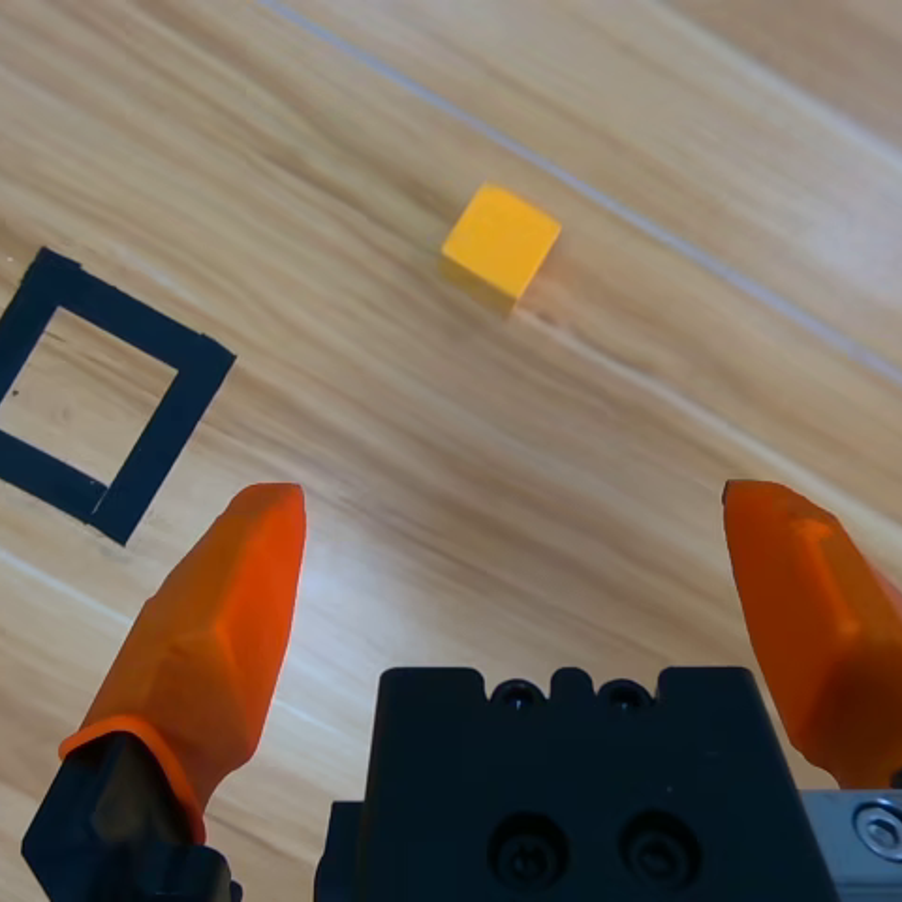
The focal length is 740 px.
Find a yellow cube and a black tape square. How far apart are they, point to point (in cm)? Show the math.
Yellow cube: pixel (500, 239), depth: about 31.5 cm
Black tape square: pixel (55, 282), depth: about 33.8 cm
Gap in the image plane: about 20.6 cm
Depth gap = 33.8 - 31.5 = 2.3 cm
Distance = sqrt(gap in the image plane^2 + depth gap^2) = sqrt(20.6^2 + 2.3^2) = 20.7 cm
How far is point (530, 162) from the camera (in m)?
0.357
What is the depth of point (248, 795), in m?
0.340
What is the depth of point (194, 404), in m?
0.342
